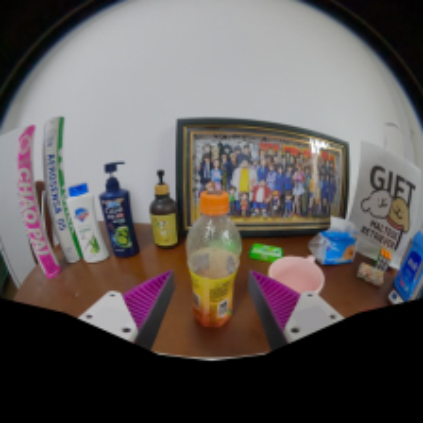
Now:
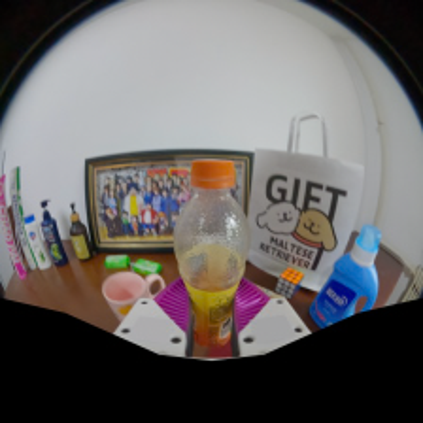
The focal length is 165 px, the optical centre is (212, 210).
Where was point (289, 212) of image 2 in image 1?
[386, 199]
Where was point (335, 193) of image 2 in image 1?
[410, 187]
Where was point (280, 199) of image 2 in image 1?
[380, 187]
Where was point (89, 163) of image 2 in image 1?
[183, 124]
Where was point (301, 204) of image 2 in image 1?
[393, 193]
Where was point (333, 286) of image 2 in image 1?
[412, 255]
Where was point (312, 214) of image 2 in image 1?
[399, 202]
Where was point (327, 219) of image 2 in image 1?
[407, 207]
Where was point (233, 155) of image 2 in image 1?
[335, 142]
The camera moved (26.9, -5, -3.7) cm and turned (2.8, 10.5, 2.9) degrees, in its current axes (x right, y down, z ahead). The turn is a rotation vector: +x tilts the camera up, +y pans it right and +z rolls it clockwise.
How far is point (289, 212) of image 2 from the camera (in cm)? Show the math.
In image 1: (386, 199)
Lens distortion: too large to triangulate
Depth ≈ 39.0 cm
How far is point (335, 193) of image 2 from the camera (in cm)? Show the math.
In image 1: (410, 187)
Lens distortion: too large to triangulate
Depth ≈ 29.2 cm
